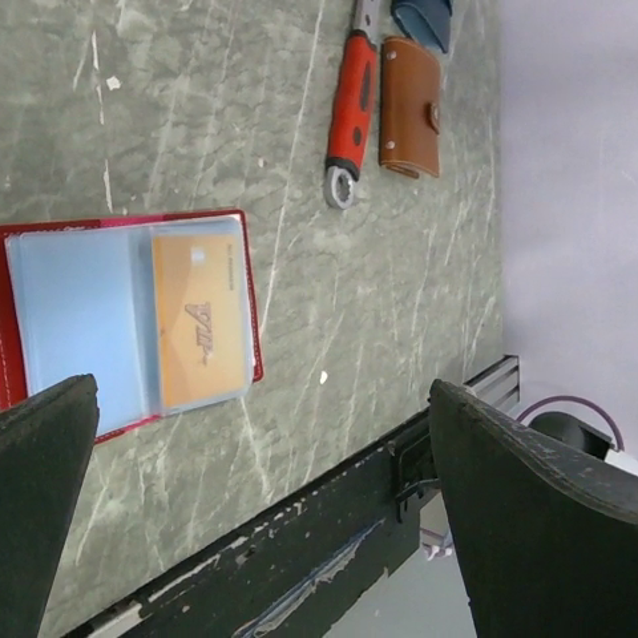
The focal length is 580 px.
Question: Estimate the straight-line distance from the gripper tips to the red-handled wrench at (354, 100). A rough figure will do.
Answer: 33 cm

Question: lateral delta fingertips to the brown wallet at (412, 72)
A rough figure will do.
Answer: Right by 11 cm

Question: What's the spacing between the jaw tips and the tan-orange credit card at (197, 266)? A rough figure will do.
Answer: 16 cm

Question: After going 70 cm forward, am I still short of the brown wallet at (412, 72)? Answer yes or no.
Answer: No

